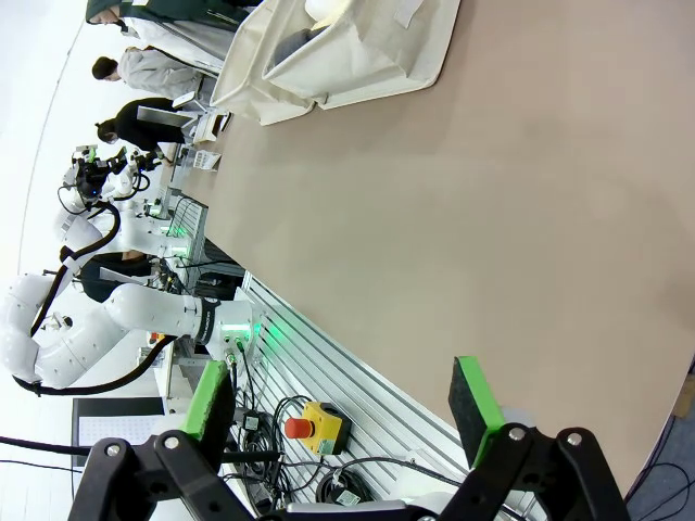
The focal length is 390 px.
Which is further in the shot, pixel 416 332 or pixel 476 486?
pixel 416 332

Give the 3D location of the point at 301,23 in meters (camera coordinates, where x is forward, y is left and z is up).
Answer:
(0.565, 0.079, 0.408)

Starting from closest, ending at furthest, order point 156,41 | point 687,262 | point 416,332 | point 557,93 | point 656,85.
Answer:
point 687,262 → point 656,85 → point 557,93 → point 416,332 → point 156,41

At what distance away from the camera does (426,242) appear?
1.262 ft

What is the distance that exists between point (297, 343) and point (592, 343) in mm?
696

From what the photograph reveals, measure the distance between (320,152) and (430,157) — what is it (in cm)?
24.9

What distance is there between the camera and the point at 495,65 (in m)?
0.337

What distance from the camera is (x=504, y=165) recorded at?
319 mm

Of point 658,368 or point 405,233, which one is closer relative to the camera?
point 658,368

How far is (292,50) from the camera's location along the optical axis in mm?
478

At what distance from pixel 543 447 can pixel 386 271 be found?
33.6cm

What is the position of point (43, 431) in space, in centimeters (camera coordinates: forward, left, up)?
(274.4, 295.2, -157.8)

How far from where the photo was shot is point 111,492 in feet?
0.231

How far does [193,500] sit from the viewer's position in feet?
0.233

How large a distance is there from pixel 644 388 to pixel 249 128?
3.206ft

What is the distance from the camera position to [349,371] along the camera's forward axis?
689mm

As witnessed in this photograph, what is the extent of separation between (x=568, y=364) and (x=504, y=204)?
0.468 feet

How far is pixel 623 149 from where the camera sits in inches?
9.01

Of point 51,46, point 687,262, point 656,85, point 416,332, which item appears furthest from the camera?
point 51,46

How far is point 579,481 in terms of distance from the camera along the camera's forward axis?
74 millimetres

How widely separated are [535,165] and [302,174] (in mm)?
422

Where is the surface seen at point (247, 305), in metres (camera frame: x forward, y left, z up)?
(1.065, 0.282, -0.103)

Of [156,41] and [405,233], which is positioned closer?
[405,233]
